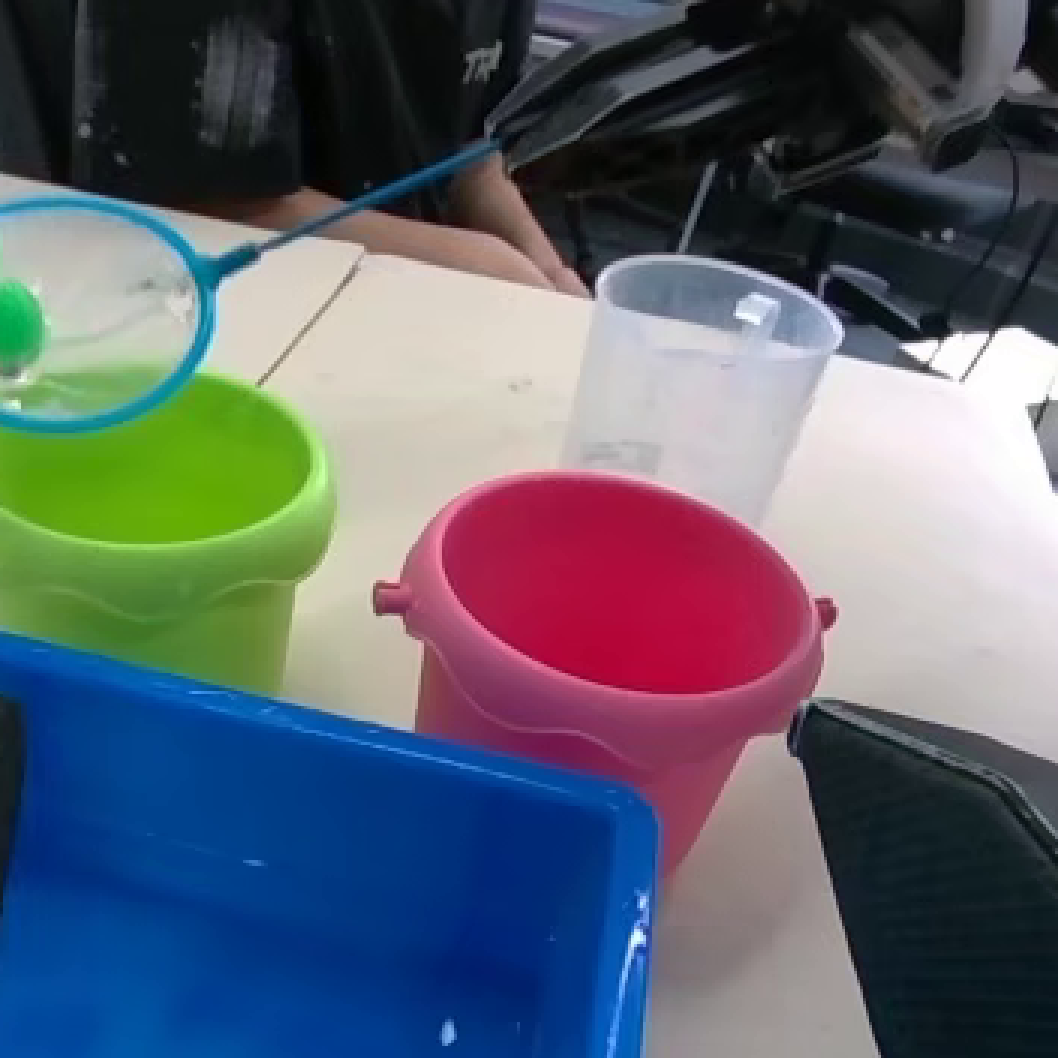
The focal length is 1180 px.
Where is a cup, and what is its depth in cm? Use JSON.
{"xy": [683, 413], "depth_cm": 46.6}
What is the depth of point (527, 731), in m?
0.292
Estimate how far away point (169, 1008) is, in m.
0.293
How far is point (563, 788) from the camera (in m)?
0.270
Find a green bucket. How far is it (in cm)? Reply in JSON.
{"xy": [109, 572], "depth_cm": 31.5}
